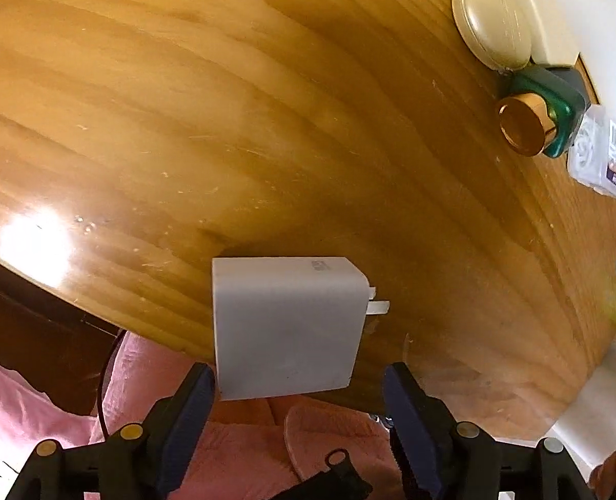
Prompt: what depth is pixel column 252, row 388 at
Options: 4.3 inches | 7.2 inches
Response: 4.3 inches

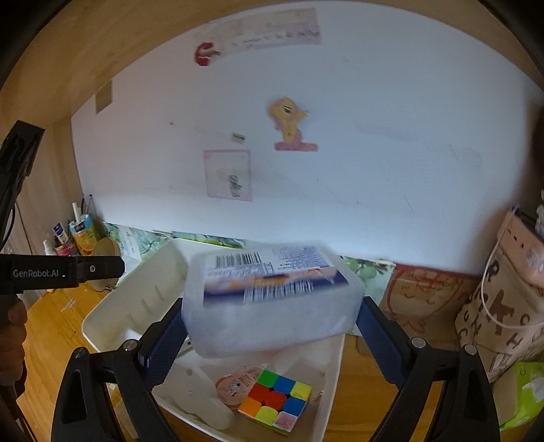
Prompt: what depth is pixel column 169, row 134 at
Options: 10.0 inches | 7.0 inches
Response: 10.0 inches

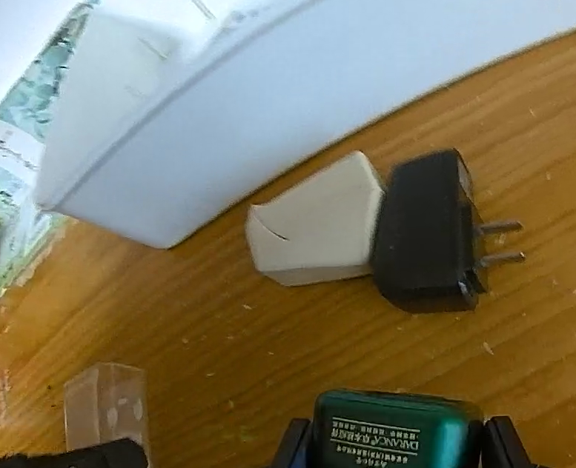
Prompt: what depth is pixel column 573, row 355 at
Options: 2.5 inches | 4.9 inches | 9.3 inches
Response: 4.9 inches

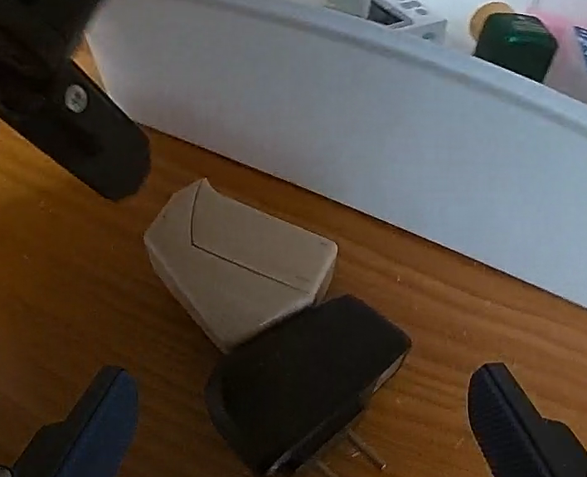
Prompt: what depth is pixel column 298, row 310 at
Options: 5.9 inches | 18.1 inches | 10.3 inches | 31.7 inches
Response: 5.9 inches

